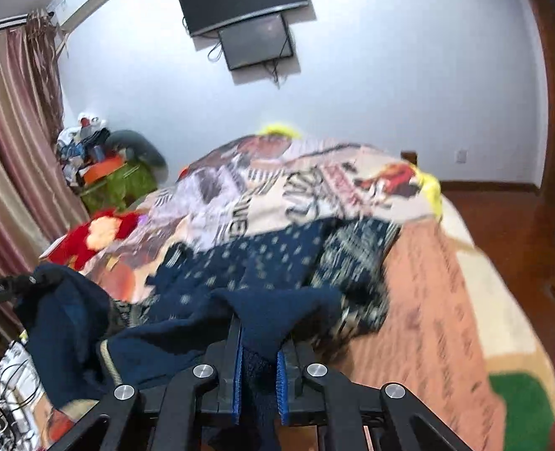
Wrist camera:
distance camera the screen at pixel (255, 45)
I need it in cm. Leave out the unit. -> 122.0
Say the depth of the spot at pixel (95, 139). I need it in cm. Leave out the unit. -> 137.0
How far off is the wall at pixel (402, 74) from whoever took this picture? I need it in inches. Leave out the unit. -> 48.5
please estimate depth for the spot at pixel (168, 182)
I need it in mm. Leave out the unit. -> 1895
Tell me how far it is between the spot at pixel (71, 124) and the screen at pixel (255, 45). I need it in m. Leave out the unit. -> 1.722
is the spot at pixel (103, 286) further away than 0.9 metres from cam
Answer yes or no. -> no
